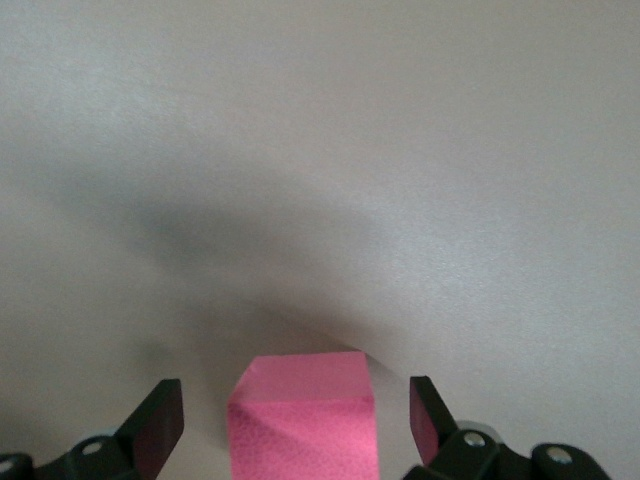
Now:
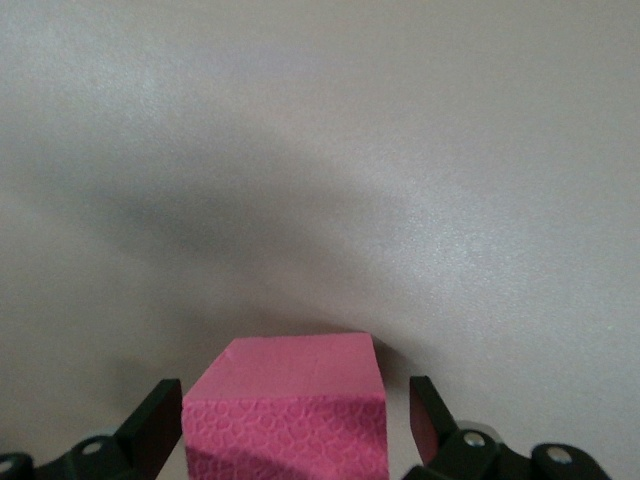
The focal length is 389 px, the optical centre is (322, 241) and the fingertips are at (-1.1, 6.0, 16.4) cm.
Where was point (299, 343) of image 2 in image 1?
[309, 360]
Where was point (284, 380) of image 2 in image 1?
[300, 388]
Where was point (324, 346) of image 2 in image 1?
[328, 362]
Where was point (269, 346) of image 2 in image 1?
[285, 362]
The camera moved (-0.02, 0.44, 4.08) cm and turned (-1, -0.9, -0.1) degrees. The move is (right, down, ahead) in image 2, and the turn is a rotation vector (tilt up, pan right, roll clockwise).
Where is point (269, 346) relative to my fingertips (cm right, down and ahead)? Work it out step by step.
Same point in image 1: (285, 362)
Lens distortion: too large to triangulate
Depth ≈ 15.8 cm
Right of the camera = (x - centre x) × depth / focal length = (269 - 322) × 15.8 / 389 = -2.2 cm
Down from the camera = (y - centre y) × depth / focal length = (346 - 241) × 15.8 / 389 = 4.3 cm
Offset = (right, down, depth) - fingertips = (-2.2, 4.3, 15.8) - (-1.1, 6.0, 16.4) = (-1.1, -1.7, -0.6) cm
Is that point where the fingertips would close? maybe
